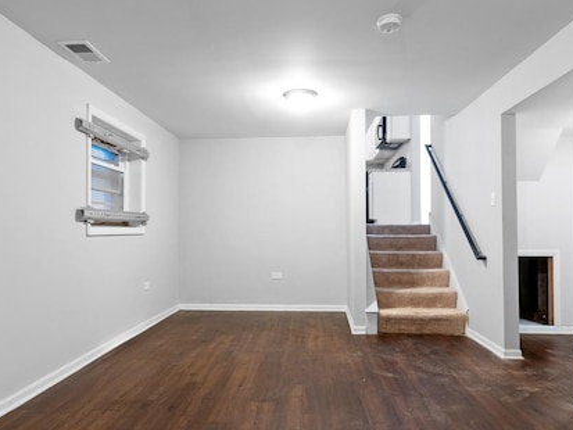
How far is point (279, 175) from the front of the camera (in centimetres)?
522

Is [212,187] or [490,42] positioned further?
[212,187]

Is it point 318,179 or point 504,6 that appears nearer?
point 504,6

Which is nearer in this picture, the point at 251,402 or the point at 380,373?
the point at 251,402

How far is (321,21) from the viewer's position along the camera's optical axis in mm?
2314

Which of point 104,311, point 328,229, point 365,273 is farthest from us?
point 328,229

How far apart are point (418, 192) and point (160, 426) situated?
554 cm

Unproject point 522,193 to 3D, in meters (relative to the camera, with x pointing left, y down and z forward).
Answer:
(-2.70, -0.24, 4.34)

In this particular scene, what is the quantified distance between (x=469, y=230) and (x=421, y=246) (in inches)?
45.5

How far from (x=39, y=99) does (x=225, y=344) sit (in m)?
2.54

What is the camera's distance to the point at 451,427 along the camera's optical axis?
202 centimetres

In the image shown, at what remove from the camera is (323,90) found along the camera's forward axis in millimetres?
3488

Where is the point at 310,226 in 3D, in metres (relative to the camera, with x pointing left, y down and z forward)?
(-0.32, 0.17, 5.16)

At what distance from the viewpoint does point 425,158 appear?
635 cm

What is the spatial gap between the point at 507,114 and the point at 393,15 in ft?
5.36

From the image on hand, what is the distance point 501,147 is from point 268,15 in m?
2.27

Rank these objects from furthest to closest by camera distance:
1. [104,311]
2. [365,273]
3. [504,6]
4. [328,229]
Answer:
1. [328,229]
2. [365,273]
3. [104,311]
4. [504,6]

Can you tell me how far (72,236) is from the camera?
9.46 feet

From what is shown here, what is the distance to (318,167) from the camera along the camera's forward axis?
519 cm

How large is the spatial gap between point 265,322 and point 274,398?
2.09m

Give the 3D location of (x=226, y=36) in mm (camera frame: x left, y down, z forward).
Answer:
(396, -1168, 2481)

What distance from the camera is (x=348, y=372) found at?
284cm

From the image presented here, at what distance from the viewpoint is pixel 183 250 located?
207 inches
